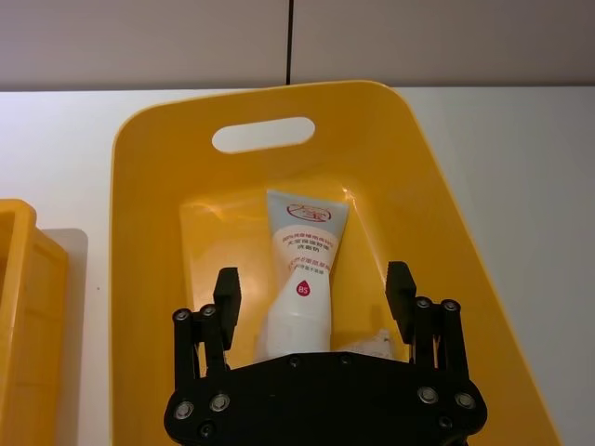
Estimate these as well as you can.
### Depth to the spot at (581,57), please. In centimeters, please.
42.3 cm.

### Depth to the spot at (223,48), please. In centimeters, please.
37.9 cm.

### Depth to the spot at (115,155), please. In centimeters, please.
22.4 cm.

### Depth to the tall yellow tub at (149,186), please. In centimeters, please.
27.4 cm.

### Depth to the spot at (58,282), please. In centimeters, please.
28.8 cm.

